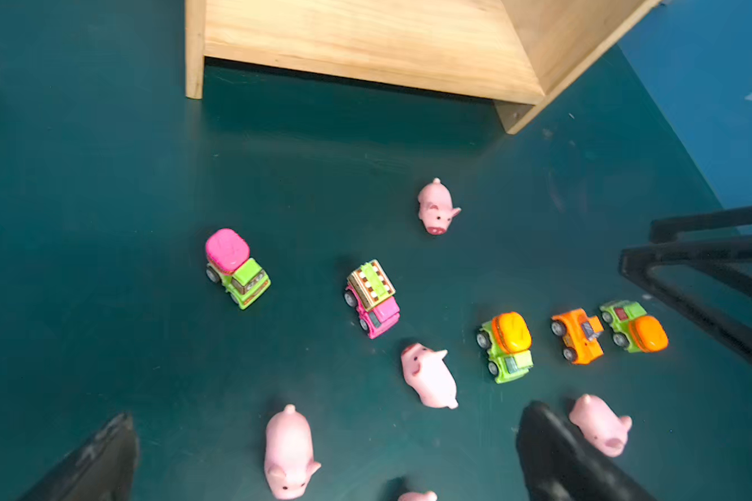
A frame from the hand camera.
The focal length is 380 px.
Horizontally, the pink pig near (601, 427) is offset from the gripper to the right.
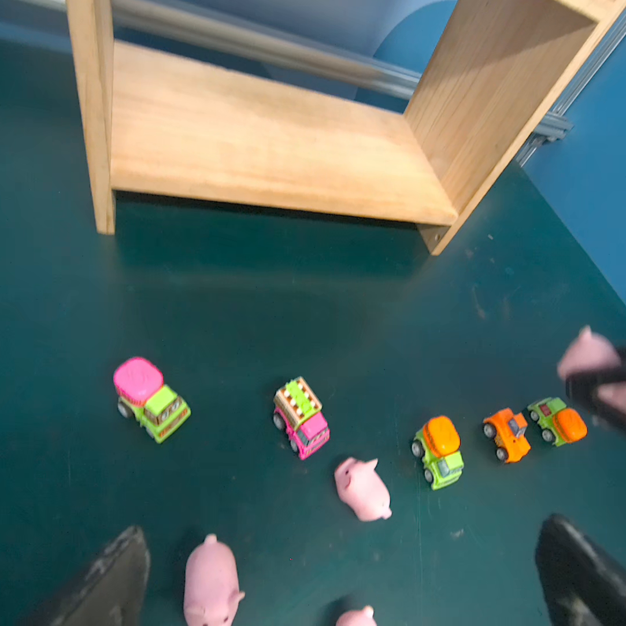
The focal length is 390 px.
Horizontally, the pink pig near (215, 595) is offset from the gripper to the left.
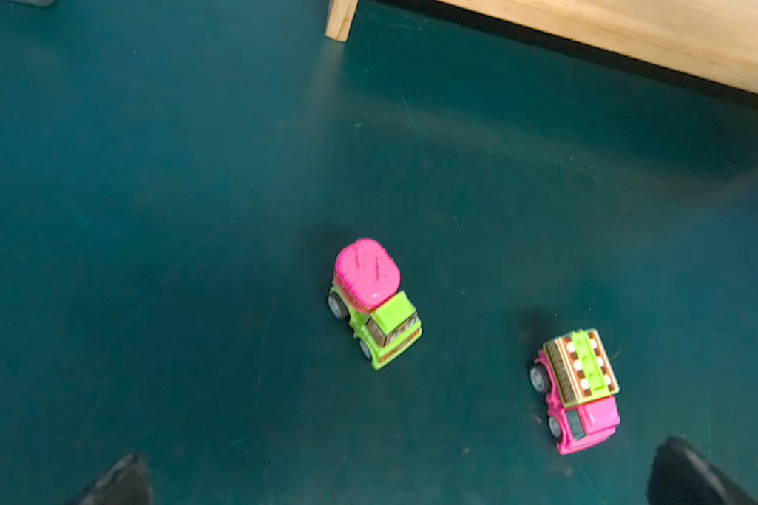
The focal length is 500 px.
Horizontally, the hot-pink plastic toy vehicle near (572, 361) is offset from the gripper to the right.
